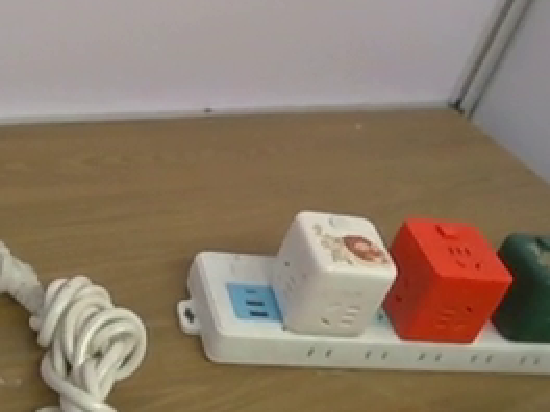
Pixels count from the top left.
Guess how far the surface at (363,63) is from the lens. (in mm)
Looks like 904 millimetres.

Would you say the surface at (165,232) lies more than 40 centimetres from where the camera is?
yes

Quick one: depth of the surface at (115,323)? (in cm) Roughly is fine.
It's roughly 45 centimetres from the lens.

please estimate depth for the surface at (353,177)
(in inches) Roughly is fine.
I'd estimate 30 inches.

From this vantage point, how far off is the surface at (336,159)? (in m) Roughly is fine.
Close to 0.79 metres.

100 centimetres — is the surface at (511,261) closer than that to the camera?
yes

